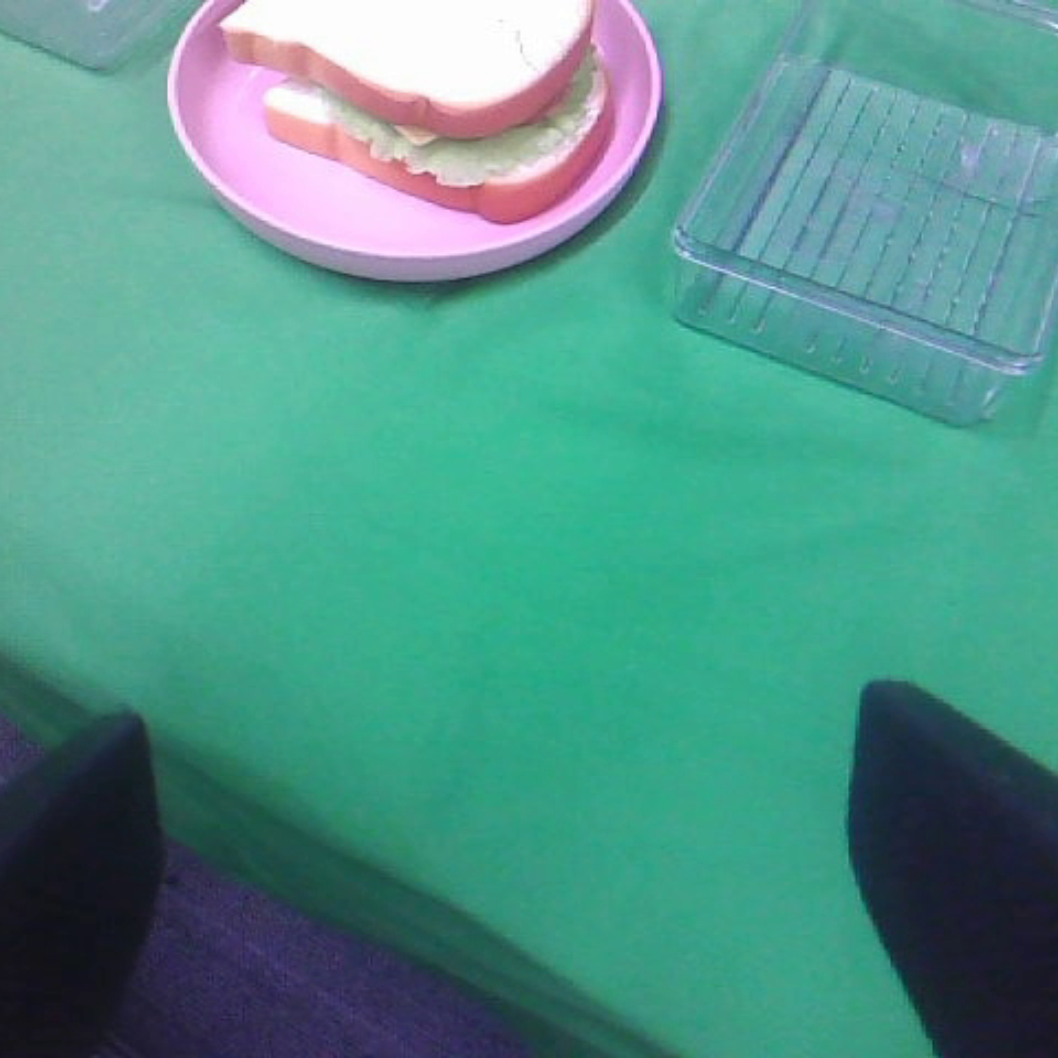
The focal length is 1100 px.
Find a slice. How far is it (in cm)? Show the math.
Location: (448, 67)
Edges: (276, 69), (576, 69)
Span in pixels = 576 - 276 = 300 px
Real span ≈ 12.4 cm
Depth = focal length * real span / span in pixels = 1100 * 12.4 / 300 = 45.5 cm
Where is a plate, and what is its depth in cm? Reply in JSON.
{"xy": [305, 203], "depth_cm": 46.3}
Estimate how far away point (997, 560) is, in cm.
37.9
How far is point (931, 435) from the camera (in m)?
0.406
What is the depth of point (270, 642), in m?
0.365
